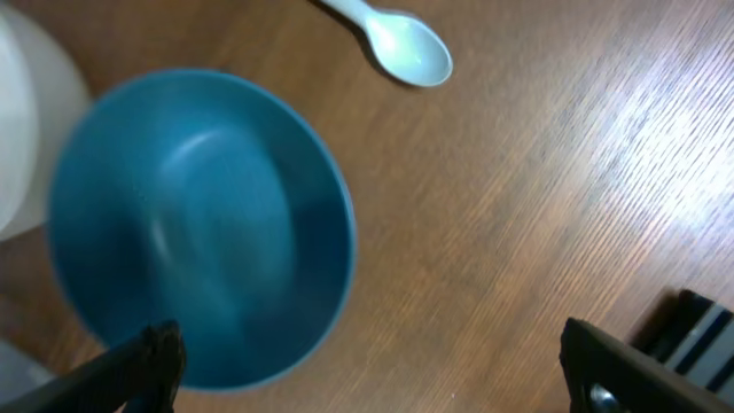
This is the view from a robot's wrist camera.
**Measure how far the surface at (x=126, y=234) and the surface at (x=59, y=353) are from each other.
[A] 25.3 cm
[B] 13.8 cm**
B

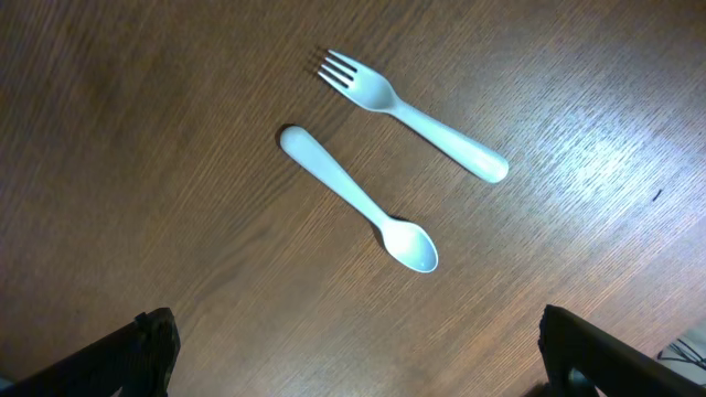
**Measure how far the surface at (x=64, y=55) and the surface at (x=343, y=342) are from each other.
[A] 6.8 cm
[B] 3.2 cm
[C] 14.7 cm
[D] 31.6 cm**
D

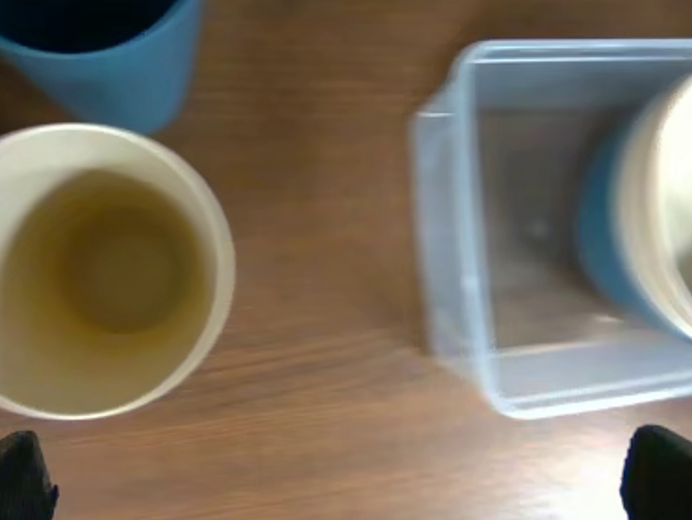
**Measure how far the surface at (x=75, y=110) and the surface at (x=579, y=420) are from each other.
[A] 36.5 cm
[B] 24.6 cm**
A

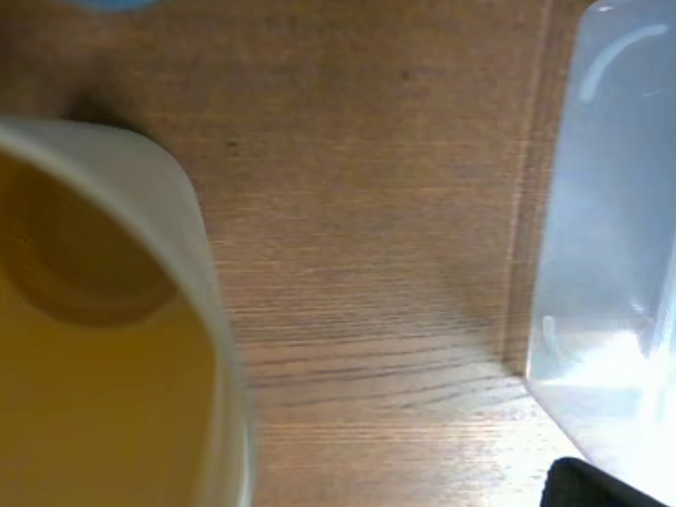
**Measure how far the surface at (x=436, y=2) and the surface at (x=450, y=163) are from each other.
[A] 0.6 cm
[B] 1.3 cm
[C] 6.0 cm
[D] 2.8 cm**
C

